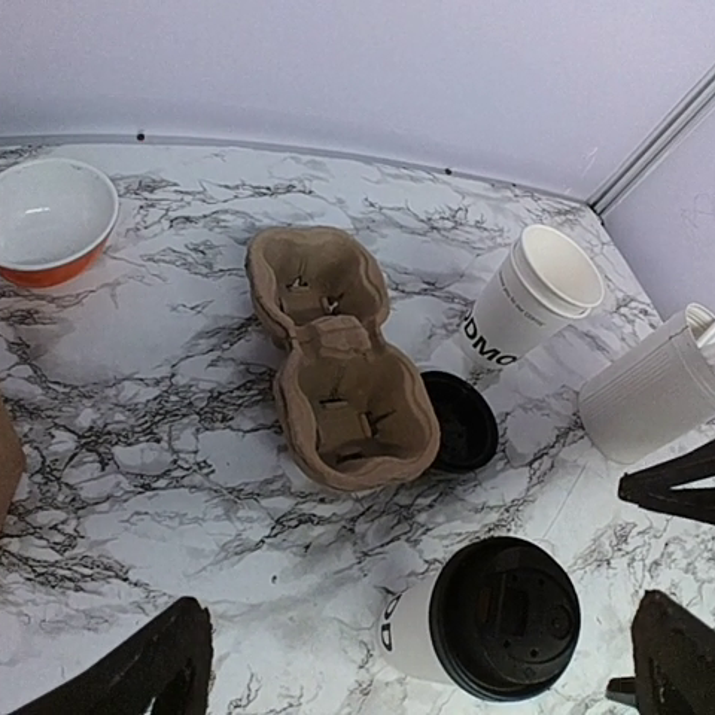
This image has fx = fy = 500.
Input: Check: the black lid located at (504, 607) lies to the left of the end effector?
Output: No.
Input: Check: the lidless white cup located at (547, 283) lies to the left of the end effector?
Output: No.
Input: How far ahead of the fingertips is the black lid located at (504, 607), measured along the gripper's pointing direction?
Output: Roughly 3.6 inches.
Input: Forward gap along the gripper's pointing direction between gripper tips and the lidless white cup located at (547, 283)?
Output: Roughly 12.0 inches.
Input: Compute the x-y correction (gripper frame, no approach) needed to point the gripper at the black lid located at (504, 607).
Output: Right by 1.6 inches; down by 4.3 inches.
